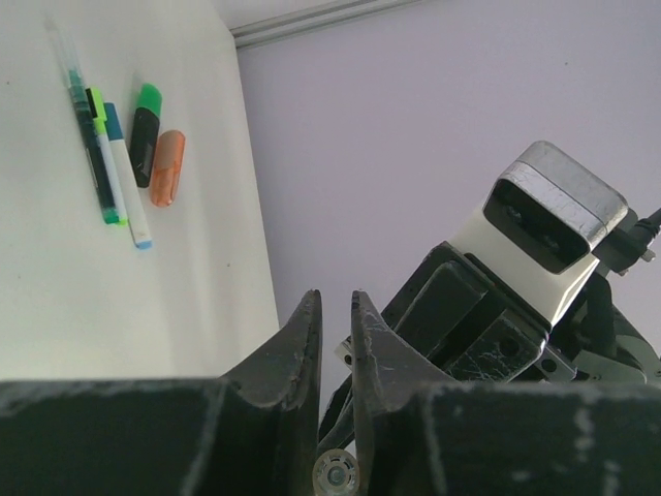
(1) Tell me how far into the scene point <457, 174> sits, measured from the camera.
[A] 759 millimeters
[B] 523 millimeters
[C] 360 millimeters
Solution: [A] 759 millimeters
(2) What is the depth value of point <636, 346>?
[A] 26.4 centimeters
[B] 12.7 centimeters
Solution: [A] 26.4 centimeters
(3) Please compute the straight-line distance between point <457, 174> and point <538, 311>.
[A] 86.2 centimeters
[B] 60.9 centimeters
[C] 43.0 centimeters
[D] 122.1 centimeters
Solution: [B] 60.9 centimeters
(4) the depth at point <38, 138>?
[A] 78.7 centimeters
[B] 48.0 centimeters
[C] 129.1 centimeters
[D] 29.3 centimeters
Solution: [D] 29.3 centimeters
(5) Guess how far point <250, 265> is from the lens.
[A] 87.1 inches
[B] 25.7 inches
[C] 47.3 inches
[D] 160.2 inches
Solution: [B] 25.7 inches
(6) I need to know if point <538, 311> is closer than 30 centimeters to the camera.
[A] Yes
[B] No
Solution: [A] Yes
